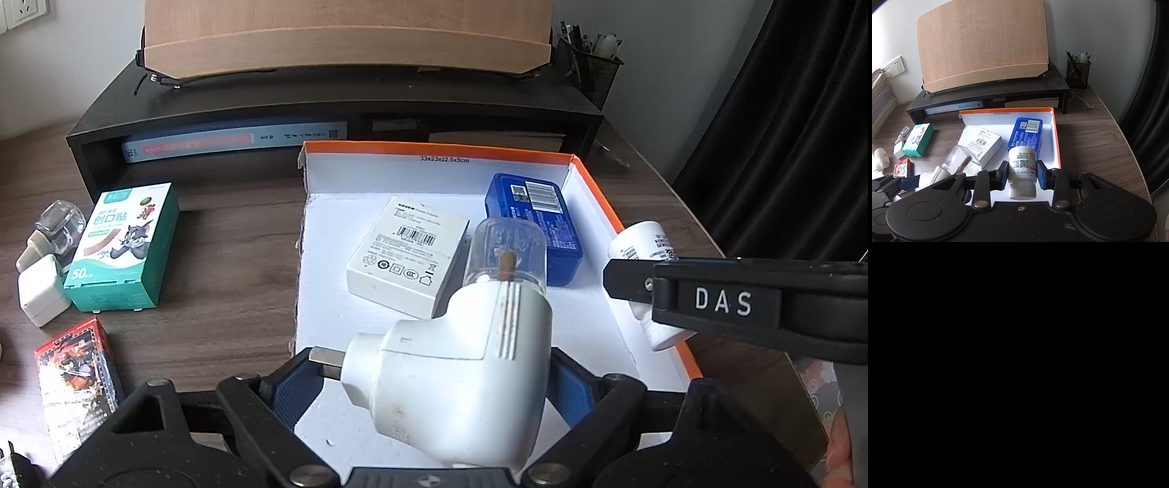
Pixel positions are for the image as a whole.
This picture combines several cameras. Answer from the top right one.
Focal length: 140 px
<question>Is the orange-edged box seen at x=1056, y=134 nearer the camera than the white bottle seen at x=1022, y=167, or is it the reverse?</question>
<answer>the white bottle</answer>
<question>Is the spot at x=1096, y=158 nearer the camera than the spot at x=945, y=142, or is it the reverse?</question>
<answer>the spot at x=1096, y=158</answer>
<question>Is the spot at x=1041, y=116 nearer the camera than the spot at x=1099, y=207, or is it the reverse?</question>
<answer>the spot at x=1099, y=207</answer>
<question>Is the spot at x=991, y=90 nearer the camera than the spot at x=1102, y=103, or is it the reverse?</question>
<answer>the spot at x=991, y=90</answer>
